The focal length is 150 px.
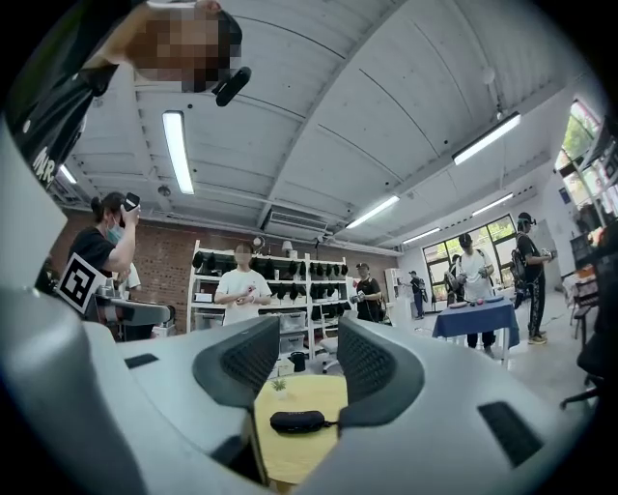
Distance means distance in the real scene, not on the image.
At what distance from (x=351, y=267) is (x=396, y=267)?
107.33 inches

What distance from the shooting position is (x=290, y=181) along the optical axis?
2281 mm

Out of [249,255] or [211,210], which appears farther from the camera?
[211,210]

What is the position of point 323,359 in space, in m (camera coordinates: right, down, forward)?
(0.258, 1.995, 2.218)

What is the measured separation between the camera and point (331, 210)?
3.147 meters

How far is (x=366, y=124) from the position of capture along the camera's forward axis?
4.485 ft

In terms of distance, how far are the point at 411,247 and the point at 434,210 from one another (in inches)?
95.01

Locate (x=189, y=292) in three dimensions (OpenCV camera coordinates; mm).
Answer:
(-1778, 682, 1783)

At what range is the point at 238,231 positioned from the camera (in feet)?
9.902

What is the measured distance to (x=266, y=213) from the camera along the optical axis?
108.65 inches

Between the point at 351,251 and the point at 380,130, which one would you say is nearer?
the point at 380,130

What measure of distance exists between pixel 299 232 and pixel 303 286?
1272 millimetres

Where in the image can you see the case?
(297,422)

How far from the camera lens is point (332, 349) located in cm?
182.7

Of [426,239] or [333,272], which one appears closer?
[333,272]

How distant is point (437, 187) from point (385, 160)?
1522 millimetres

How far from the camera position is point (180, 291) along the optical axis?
2.144 metres

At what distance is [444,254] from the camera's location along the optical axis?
4100 mm
